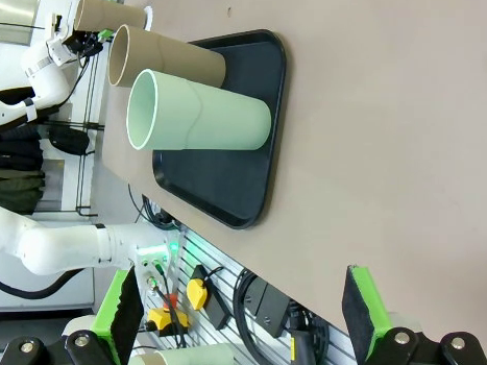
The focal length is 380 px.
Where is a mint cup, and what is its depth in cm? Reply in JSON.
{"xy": [175, 113], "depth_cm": 37.7}
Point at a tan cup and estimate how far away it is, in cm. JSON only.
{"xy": [139, 49], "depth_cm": 45.9}
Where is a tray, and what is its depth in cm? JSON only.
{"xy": [224, 183], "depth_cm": 54.5}
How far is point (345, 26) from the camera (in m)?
0.371
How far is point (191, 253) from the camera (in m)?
0.906
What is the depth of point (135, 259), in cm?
93.5
